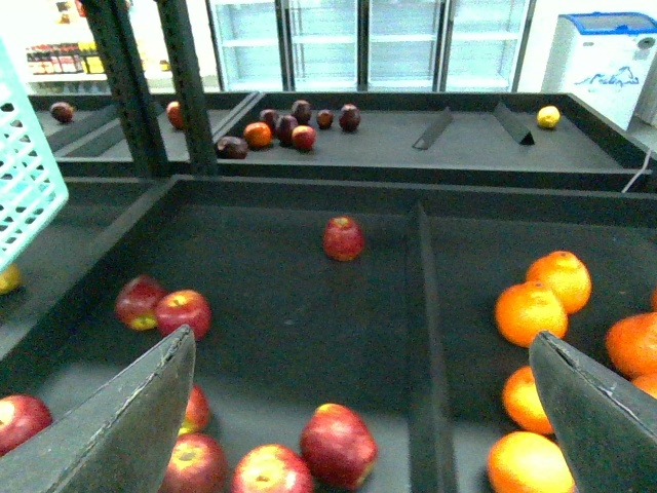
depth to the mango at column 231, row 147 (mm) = 1190
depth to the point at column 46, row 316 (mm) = 596
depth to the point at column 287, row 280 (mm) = 761
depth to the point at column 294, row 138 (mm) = 1285
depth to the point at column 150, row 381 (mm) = 77
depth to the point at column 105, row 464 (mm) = 65
